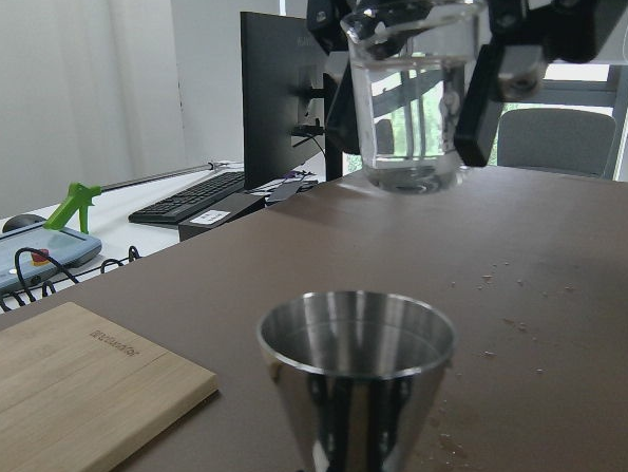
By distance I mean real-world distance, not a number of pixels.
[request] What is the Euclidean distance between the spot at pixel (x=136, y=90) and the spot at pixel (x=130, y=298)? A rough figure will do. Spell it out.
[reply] two hundred five centimetres
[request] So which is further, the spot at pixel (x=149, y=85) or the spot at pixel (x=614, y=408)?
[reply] the spot at pixel (x=149, y=85)
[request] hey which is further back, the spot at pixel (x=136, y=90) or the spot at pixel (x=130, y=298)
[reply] the spot at pixel (x=136, y=90)
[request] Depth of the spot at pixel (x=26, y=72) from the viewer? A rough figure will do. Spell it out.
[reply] two hundred thirty-five centimetres
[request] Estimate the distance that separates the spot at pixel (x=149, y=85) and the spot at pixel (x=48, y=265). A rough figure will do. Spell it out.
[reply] one hundred sixty-nine centimetres
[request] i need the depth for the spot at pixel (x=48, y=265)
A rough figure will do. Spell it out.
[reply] eighty-six centimetres
